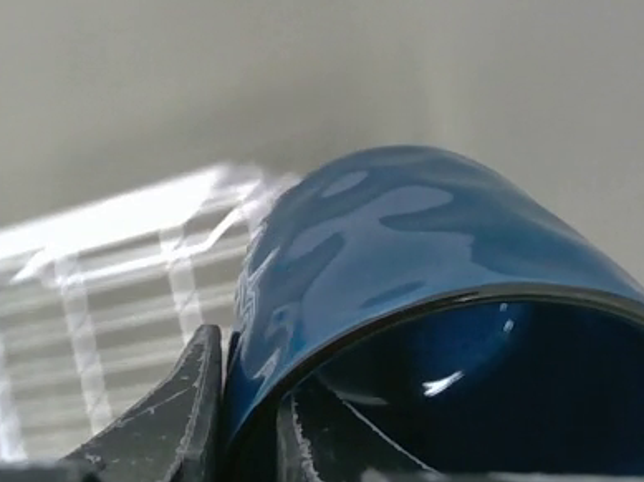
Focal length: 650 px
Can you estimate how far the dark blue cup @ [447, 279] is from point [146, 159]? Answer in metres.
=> Approximately 0.384 metres
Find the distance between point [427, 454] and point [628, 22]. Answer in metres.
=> Approximately 0.292 metres
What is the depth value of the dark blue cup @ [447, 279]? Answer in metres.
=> Approximately 0.100 metres
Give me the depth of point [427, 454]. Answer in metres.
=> Approximately 0.165 metres
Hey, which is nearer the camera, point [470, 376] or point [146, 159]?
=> Point [470, 376]
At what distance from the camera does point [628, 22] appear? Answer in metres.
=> Approximately 0.360 metres
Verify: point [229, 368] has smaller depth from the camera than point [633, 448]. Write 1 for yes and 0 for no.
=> 1
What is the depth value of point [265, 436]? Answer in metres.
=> Approximately 0.084 metres
